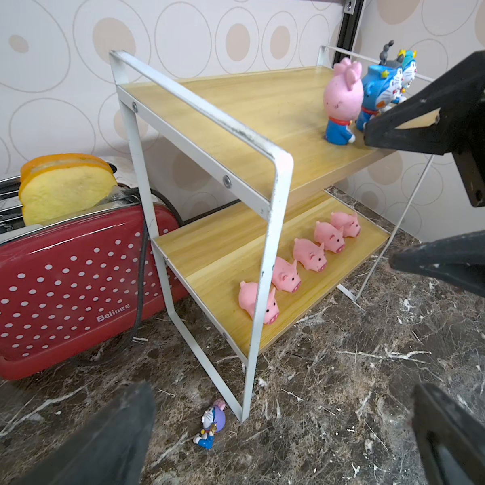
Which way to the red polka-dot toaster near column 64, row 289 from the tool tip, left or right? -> left
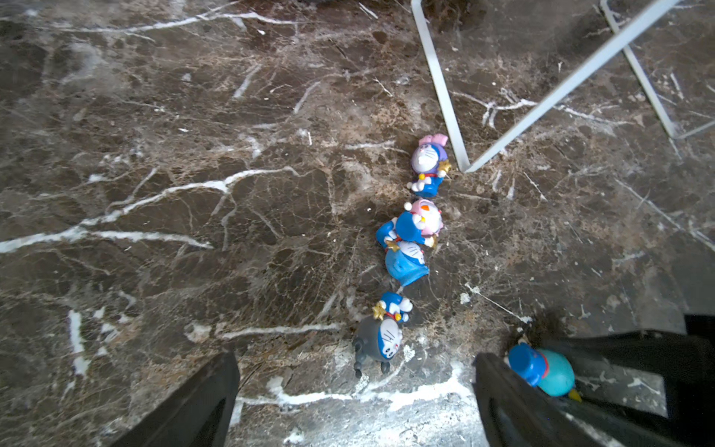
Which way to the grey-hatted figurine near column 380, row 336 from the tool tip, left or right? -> right
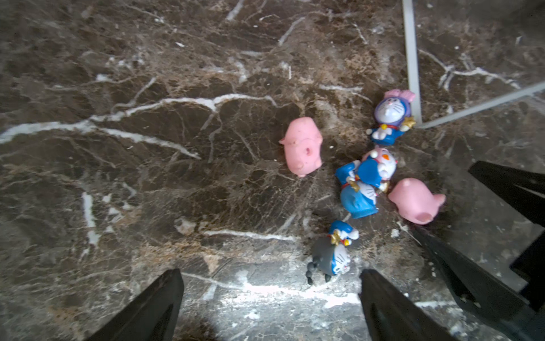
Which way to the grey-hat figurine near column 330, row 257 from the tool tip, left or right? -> right
